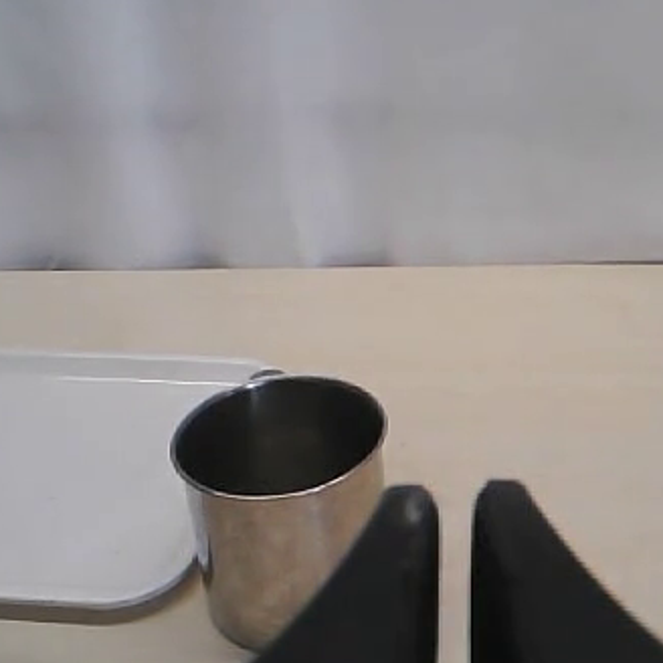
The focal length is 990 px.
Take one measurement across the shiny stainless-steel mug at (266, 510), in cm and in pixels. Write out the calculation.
Actual span ≈ 7.1 cm
Opposite edges: (195, 528), (382, 482)
Span in pixels = √((382 − 195)² + (528 − 482)²) = 193 px
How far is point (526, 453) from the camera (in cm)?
50.5
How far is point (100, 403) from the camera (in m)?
0.562
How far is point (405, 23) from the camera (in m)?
0.636
